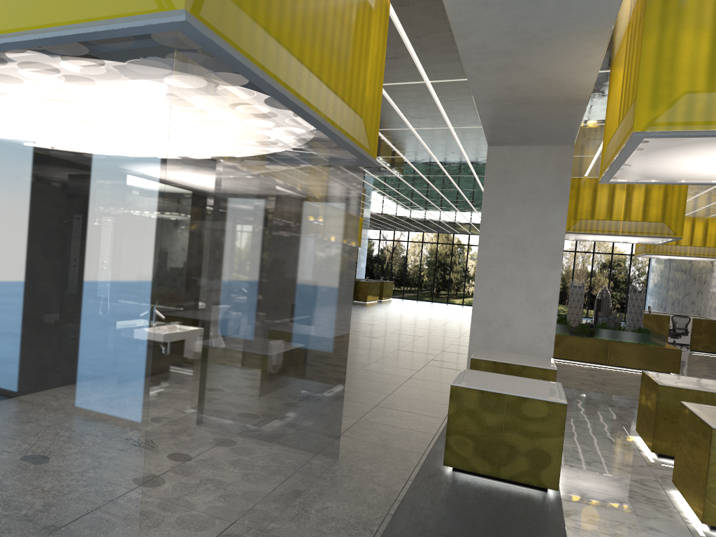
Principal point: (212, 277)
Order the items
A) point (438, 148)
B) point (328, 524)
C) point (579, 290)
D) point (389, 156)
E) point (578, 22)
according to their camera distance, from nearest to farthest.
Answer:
1. point (328, 524)
2. point (578, 22)
3. point (438, 148)
4. point (389, 156)
5. point (579, 290)

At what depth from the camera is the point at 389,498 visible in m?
6.65

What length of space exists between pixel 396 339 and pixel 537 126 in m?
12.0

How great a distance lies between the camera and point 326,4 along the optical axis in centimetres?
553

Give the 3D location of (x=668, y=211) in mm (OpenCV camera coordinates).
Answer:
(13581, -1968, 17771)

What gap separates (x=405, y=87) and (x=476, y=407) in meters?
6.22

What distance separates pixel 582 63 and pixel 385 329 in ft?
59.3

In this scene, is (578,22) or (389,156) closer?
(578,22)

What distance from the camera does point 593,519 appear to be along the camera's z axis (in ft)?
21.4

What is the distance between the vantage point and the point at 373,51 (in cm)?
712

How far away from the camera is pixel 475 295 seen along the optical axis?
1301cm

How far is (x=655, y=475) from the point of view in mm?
8270

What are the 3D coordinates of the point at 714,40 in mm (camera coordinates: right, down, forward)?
(4962, -2336, 5889)

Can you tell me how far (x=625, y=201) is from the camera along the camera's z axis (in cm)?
1828

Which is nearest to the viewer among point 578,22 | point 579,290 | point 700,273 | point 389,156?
point 578,22

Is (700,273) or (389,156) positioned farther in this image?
(700,273)

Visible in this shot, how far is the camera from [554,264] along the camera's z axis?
12315 mm

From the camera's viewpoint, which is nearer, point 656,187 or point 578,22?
point 578,22

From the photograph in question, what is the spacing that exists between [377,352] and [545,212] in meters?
7.00

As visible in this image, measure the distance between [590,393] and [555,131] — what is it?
668 cm

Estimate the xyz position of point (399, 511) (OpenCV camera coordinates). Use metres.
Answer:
(1.96, 2.47, 6.31)

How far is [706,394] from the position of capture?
28.7 feet

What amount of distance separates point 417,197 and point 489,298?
50.5ft
